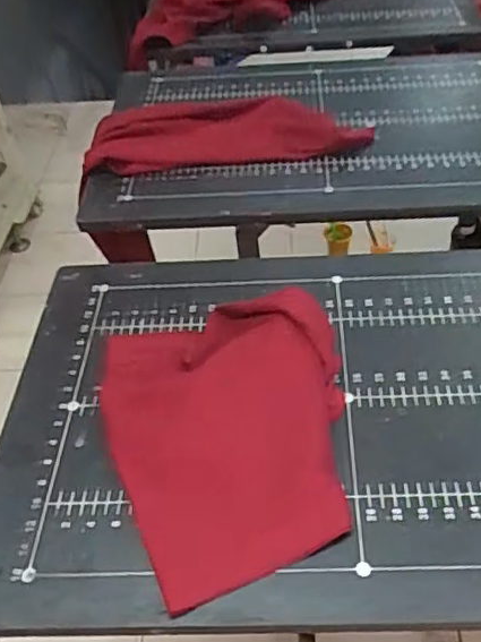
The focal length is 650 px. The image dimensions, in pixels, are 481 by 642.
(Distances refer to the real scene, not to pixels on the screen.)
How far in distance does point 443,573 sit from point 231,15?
1.131m

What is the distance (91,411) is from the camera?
594mm

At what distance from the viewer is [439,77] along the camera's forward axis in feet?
3.221

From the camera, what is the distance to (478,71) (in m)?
0.988

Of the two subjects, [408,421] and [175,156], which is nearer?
[408,421]

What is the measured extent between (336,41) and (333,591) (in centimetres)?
97.4

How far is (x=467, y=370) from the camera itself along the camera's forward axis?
22.84 inches

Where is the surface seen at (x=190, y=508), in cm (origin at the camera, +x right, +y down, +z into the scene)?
(-4.0, 15.0, 51.1)

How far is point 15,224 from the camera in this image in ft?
8.530

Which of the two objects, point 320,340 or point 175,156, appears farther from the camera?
point 175,156

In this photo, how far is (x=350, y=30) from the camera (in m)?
1.131

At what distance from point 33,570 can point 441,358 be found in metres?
0.393

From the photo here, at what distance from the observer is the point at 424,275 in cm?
68.1

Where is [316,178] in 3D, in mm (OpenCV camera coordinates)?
(96, -180, 825)

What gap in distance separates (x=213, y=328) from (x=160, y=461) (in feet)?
0.500

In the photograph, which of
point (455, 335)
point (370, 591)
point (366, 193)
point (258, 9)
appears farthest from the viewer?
point (258, 9)

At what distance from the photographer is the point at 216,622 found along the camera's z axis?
44.7 centimetres

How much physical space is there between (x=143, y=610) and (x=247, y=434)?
0.523 feet

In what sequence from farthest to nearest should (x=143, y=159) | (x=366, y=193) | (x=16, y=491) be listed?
1. (x=143, y=159)
2. (x=366, y=193)
3. (x=16, y=491)

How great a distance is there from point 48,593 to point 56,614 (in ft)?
0.065

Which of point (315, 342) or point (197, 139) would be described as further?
point (197, 139)

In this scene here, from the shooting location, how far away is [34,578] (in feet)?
1.594

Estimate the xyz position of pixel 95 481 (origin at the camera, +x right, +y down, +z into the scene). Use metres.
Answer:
(-0.122, 0.135, 0.543)
